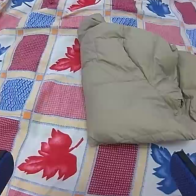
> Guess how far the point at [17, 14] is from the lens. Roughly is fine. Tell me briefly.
0.59 m.
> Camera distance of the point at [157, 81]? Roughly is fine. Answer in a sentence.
It's roughly 0.40 m from the lens.
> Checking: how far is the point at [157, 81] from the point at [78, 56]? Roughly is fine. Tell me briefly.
Roughly 0.26 m in a straight line.
